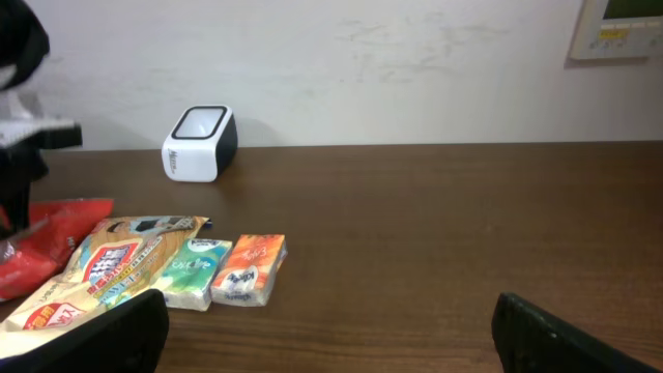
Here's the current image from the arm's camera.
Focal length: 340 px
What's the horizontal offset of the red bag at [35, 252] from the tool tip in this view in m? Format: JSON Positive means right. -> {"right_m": -0.306}
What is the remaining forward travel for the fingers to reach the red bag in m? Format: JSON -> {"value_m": 0.212}
